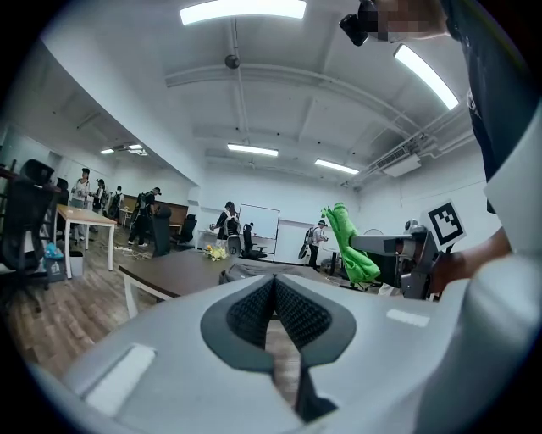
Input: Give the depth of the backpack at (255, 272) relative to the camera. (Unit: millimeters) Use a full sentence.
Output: From where the picture was taken, the backpack at (255, 272) is about 697 mm away.
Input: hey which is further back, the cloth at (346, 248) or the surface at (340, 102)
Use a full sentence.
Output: Of the cloth at (346, 248) and the surface at (340, 102), the more distant from the viewpoint is the surface at (340, 102).
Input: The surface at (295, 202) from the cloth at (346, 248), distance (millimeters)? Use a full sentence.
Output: A straight line from the surface at (295, 202) to the cloth at (346, 248) would be 3960 mm long.
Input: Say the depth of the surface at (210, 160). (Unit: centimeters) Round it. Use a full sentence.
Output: Measured from the camera, the surface at (210, 160) is 386 cm away.
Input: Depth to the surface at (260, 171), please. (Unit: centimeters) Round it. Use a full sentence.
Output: From the viewpoint of this photo, the surface at (260, 171) is 413 cm away.
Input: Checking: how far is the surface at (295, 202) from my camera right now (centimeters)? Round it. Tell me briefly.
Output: The depth of the surface at (295, 202) is 408 cm.
